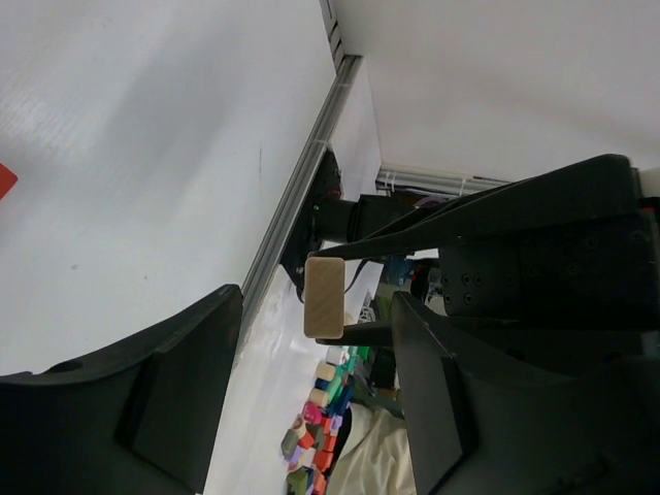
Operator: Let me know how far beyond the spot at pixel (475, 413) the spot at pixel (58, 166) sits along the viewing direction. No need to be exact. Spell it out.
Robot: Seven inches.
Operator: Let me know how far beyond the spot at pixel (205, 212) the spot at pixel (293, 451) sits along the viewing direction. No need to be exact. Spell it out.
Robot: Thirteen inches.
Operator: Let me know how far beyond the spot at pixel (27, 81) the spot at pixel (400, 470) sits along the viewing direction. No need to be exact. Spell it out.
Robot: Thirty-two inches.
